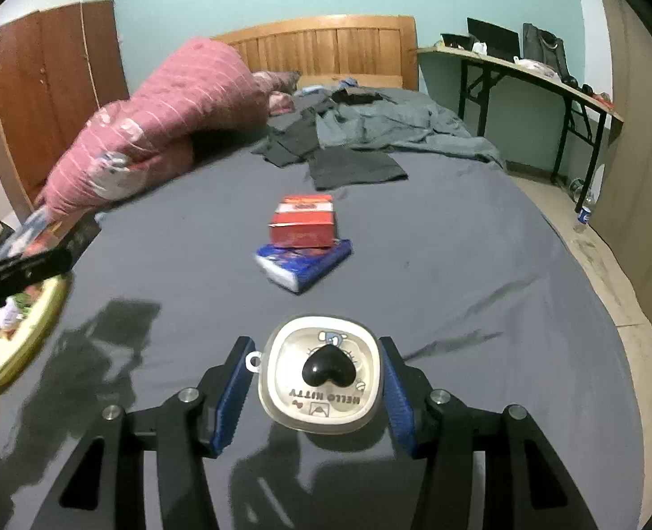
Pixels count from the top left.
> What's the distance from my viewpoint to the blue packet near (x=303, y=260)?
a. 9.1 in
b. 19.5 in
a.
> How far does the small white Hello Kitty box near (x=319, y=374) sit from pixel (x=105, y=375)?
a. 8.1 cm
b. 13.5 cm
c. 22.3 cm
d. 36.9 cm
c.
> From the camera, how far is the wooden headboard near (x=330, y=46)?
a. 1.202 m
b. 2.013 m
a.
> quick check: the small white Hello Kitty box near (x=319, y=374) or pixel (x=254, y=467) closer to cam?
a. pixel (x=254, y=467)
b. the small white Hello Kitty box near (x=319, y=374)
b.
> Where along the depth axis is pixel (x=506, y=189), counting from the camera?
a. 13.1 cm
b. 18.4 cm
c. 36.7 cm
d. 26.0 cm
c.
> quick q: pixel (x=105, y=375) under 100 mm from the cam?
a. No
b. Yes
a.
